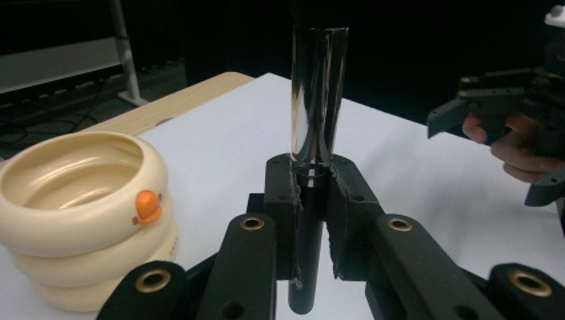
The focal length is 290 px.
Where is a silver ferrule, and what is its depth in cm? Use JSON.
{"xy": [320, 43], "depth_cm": 7.4}
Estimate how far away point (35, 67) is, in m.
1.362
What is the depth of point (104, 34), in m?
1.509
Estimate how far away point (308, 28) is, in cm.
7.4
